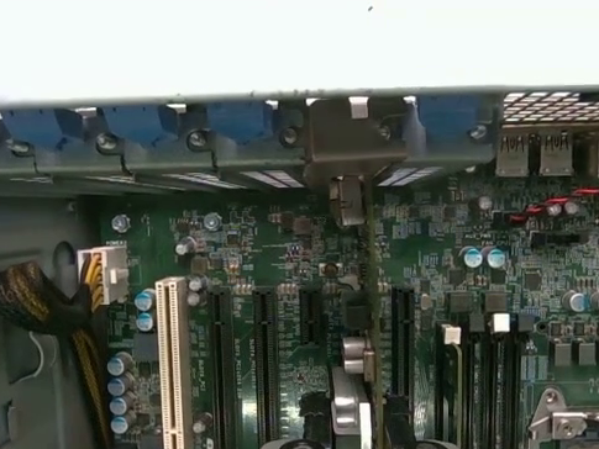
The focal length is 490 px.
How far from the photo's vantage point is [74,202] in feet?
0.706

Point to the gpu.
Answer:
(352, 424)

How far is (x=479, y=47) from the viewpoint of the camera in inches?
2.52

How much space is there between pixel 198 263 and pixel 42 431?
0.089 metres

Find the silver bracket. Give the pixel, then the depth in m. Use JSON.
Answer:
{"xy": [347, 147], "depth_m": 0.108}

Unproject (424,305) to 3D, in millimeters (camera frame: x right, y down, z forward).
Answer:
(56, 36, 212)

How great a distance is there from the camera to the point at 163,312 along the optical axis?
20.9 centimetres

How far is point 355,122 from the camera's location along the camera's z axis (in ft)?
0.351

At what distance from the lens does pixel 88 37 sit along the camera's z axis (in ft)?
0.224

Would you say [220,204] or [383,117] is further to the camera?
[220,204]

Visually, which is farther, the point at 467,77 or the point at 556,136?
the point at 556,136

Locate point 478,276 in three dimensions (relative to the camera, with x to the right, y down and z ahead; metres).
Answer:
(0.079, 0.023, 0.210)

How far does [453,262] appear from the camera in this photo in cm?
21.1

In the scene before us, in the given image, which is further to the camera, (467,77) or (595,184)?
(595,184)

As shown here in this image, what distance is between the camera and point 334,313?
21.6cm

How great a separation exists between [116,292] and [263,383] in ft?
0.248

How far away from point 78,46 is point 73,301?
127 millimetres

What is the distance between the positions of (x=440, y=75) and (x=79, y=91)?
49mm

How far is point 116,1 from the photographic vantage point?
67 millimetres

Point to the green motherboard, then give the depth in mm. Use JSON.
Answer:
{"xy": [550, 270], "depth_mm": 208}
